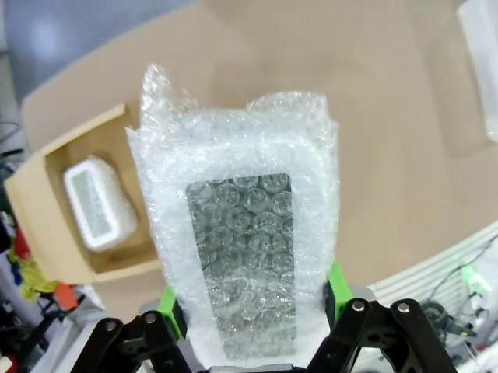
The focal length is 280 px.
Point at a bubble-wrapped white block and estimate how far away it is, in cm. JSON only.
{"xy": [239, 184], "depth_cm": 10.3}
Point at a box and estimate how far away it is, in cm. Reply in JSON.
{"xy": [35, 189], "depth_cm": 39.2}
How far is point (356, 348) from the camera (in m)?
0.083
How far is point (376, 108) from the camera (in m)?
0.438
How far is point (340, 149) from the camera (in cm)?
45.5
